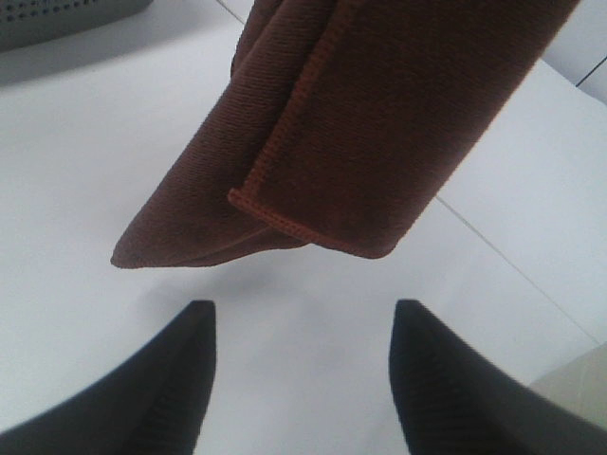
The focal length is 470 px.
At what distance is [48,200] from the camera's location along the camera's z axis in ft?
1.128

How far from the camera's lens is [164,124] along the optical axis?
16.91 inches

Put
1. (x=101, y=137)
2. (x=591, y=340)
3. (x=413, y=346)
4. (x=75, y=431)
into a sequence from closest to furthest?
1. (x=75, y=431)
2. (x=413, y=346)
3. (x=101, y=137)
4. (x=591, y=340)

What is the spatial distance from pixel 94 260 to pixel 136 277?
0.099 ft

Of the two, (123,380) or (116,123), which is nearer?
(123,380)

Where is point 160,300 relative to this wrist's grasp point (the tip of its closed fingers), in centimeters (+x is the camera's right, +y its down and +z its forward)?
(-10.1, 3.2, 21.6)

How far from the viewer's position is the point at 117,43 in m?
0.462

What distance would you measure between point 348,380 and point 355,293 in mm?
76

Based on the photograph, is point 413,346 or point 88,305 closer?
point 413,346

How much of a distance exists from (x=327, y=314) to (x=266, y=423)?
0.327 feet

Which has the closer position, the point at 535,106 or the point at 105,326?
the point at 105,326

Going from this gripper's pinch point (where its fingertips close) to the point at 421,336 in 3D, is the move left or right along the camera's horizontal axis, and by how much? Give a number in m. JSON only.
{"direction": "right", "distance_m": 0.024}

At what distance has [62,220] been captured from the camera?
0.340m

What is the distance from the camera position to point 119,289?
329 millimetres

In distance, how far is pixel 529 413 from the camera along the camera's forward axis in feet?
0.233

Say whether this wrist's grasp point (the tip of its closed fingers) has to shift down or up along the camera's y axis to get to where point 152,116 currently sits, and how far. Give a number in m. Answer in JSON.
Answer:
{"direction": "up", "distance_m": 0.117}

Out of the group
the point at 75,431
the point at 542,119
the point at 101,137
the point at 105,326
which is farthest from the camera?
the point at 542,119

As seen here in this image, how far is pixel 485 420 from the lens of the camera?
0.069 m

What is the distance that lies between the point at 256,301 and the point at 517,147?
44.4cm

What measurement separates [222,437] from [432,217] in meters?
0.310

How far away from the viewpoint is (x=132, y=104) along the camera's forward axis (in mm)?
426

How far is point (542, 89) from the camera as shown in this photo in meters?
0.782

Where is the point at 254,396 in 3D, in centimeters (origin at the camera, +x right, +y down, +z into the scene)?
(-3.4, 12.7, 32.6)

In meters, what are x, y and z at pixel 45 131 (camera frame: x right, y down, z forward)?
(-0.202, -0.062, 0.375)

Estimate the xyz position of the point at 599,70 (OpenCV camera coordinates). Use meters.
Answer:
(0.491, -0.233, 0.795)

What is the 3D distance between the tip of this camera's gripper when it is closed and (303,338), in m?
0.254

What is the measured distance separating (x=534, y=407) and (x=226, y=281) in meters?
0.309
